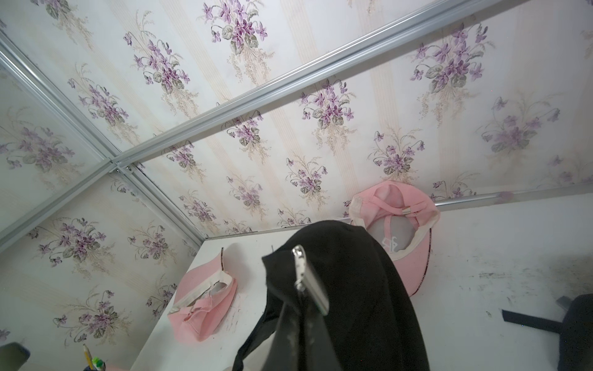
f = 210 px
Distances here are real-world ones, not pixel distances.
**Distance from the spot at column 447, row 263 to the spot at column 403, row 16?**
Approximately 43.2 centimetres

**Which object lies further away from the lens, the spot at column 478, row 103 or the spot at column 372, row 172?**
The spot at column 372, row 172

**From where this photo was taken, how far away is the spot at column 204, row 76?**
Approximately 47.1 centimetres

